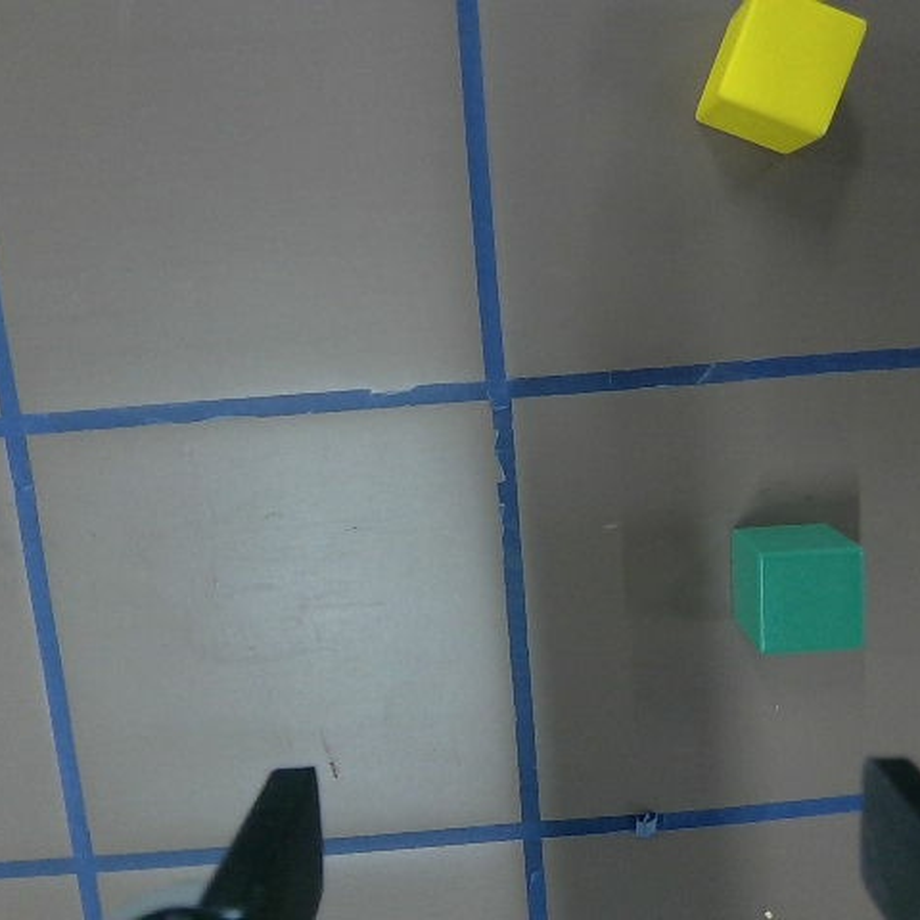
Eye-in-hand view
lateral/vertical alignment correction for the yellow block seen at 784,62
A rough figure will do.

right: 0.10 meters, then up: 0.20 meters

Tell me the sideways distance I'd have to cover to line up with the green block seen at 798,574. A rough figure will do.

right: 0.12 meters

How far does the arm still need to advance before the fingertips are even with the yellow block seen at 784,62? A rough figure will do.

0.24 meters

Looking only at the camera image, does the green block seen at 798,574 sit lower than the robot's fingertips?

no

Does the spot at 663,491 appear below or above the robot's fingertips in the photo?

above

